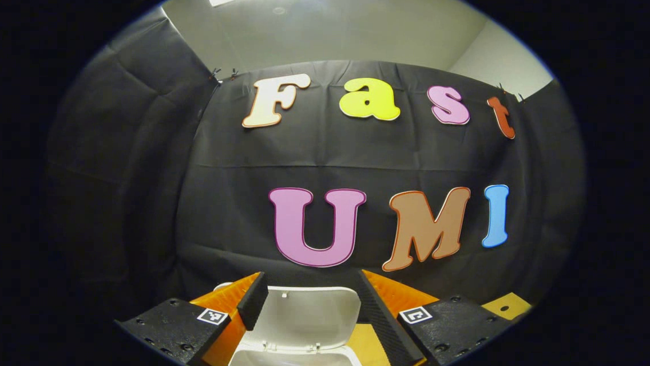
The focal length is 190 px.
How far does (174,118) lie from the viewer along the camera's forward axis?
48.2 centimetres

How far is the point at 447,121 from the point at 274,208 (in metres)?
0.74

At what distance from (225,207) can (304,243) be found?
0.33m

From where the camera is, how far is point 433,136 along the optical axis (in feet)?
1.80

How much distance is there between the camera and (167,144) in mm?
471

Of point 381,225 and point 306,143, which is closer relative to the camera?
point 381,225

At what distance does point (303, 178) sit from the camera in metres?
0.58

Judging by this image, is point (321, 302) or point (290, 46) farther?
point (290, 46)

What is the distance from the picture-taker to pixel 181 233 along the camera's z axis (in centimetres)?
54.3

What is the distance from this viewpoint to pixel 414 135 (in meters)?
0.56

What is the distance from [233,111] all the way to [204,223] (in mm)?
553

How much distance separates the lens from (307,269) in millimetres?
536

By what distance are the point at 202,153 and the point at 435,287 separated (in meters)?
1.10

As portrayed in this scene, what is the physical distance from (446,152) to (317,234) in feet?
1.80

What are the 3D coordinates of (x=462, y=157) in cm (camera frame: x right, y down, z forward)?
(50.0, -10.5, 51.6)

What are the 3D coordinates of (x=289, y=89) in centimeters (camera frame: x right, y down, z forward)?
(-14.4, -45.0, 66.0)

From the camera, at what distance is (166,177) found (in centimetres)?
48.8

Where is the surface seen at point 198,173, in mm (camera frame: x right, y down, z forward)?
(-512, -43, 610)

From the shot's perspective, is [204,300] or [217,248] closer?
[204,300]

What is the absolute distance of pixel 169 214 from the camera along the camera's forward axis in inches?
19.63

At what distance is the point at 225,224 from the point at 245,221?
0.09 m

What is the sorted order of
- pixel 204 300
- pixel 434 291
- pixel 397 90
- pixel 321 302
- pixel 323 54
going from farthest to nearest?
pixel 323 54
pixel 397 90
pixel 434 291
pixel 321 302
pixel 204 300

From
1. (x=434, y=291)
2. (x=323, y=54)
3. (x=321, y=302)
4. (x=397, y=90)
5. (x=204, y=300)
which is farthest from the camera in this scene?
(x=323, y=54)
